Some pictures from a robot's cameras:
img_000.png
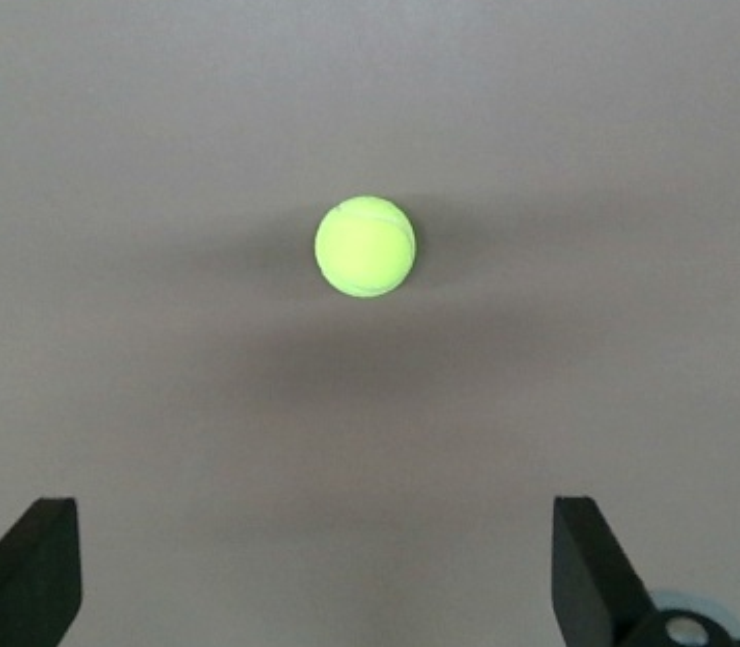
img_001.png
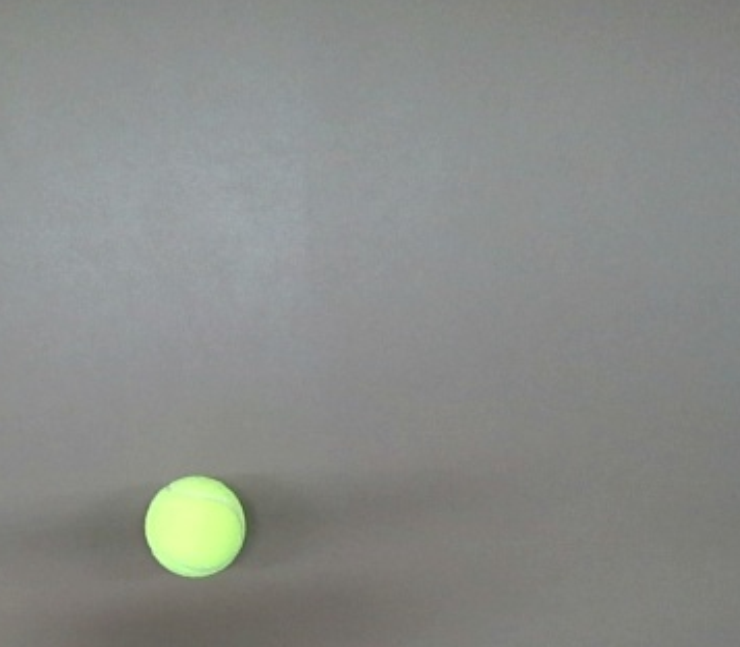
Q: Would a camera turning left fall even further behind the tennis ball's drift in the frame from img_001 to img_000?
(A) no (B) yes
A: (B) yes
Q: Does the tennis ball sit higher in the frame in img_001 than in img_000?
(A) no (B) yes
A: (A) no
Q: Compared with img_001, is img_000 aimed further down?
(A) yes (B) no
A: (A) yes
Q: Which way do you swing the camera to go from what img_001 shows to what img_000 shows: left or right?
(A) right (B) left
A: (B) left
